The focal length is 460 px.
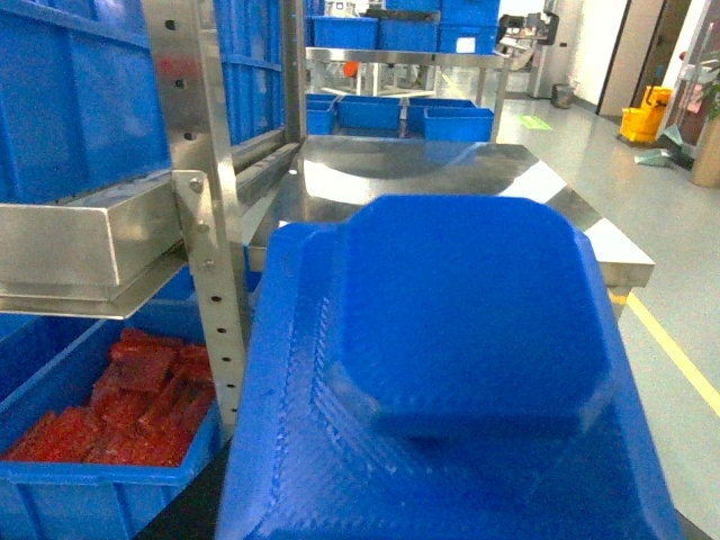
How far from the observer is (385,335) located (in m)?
0.06

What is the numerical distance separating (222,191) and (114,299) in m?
0.16

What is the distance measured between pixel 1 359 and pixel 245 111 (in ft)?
2.26

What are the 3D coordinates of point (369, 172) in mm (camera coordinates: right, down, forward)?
(-2, -216, 909)

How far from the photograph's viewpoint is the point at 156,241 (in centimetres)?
45.2

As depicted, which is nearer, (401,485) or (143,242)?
(401,485)

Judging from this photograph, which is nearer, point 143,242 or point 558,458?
point 558,458

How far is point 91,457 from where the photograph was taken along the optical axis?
0.73 m

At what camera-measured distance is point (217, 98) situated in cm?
46.0

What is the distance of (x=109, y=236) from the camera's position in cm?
37.7

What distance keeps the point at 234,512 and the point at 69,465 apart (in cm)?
72.0

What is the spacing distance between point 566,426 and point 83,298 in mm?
453

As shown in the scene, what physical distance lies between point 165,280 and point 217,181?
0.12m

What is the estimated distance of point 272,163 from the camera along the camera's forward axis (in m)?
0.83

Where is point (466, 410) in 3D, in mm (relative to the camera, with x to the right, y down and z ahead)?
(12, 16, 57)

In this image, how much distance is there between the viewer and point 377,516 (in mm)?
61

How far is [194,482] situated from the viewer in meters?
0.08

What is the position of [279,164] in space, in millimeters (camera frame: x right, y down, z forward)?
(-177, -226, 883)

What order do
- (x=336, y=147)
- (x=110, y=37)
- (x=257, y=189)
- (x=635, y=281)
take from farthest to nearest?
(x=336, y=147) → (x=257, y=189) → (x=635, y=281) → (x=110, y=37)

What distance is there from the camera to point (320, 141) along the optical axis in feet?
3.63

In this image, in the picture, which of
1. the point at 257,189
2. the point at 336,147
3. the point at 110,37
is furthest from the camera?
the point at 336,147

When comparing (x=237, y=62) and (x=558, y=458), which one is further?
(x=237, y=62)

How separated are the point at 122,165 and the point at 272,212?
0.740ft
